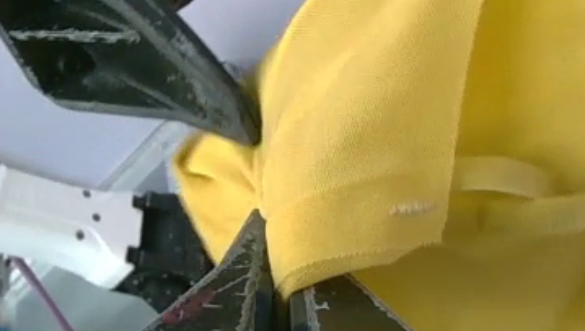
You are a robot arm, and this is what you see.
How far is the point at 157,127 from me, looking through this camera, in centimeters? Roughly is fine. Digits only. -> 91
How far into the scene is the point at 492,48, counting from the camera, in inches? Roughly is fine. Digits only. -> 5
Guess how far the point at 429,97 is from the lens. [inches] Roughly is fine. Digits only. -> 4
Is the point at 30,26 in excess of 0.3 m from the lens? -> no
